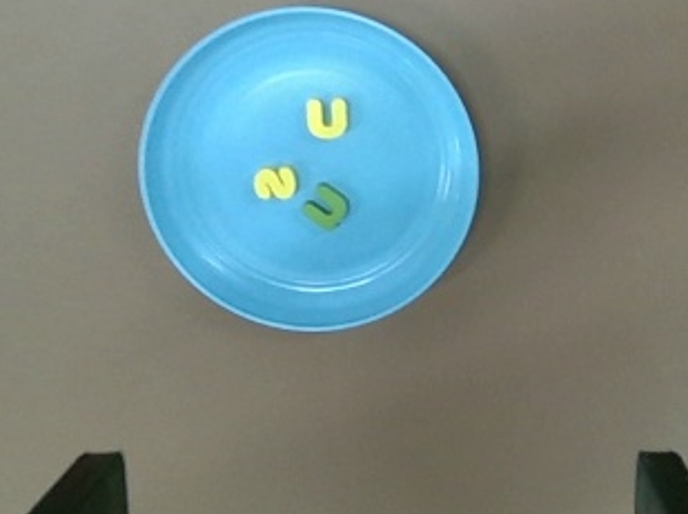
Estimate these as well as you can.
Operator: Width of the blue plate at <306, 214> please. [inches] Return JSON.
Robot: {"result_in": 8}
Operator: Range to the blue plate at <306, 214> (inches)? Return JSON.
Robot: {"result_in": 21}
